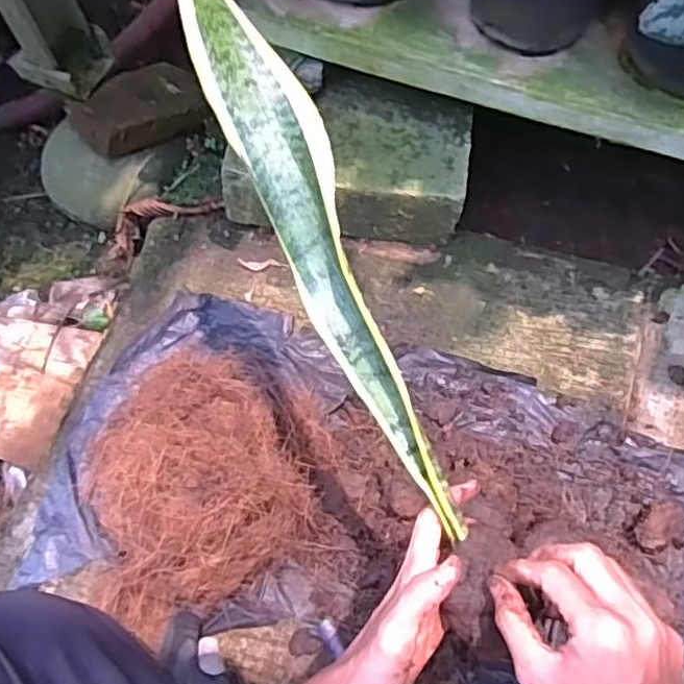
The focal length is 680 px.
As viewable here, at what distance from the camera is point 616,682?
0.326 meters

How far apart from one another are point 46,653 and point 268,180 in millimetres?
302

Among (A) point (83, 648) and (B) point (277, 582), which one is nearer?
(A) point (83, 648)

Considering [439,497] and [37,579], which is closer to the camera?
[439,497]

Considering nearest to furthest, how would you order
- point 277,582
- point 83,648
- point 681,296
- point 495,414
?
point 83,648 → point 277,582 → point 495,414 → point 681,296

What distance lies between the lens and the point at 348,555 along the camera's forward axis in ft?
1.975

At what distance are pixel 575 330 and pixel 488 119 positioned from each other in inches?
16.46

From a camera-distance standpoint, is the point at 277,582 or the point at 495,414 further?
the point at 495,414

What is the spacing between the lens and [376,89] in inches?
31.85

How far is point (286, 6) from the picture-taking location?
72.4cm

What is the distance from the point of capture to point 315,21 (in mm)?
718

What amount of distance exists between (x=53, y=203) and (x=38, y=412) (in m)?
0.326

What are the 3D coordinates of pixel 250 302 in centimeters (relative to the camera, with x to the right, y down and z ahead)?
(-9.7, -4.1, 73.9)

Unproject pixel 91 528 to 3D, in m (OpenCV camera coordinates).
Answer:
(-0.229, 0.172, 0.630)

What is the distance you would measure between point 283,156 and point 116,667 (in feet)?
1.071

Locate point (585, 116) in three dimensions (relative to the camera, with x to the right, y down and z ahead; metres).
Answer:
(0.246, -0.226, 0.674)

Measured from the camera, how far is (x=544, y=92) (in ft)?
2.219

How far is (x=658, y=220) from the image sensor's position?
0.927m

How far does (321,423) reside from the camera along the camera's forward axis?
0.663 meters

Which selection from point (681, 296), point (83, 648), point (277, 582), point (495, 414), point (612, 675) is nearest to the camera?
point (612, 675)

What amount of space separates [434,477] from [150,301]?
448 mm

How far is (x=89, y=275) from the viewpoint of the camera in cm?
86.3

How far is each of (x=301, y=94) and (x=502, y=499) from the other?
361 mm
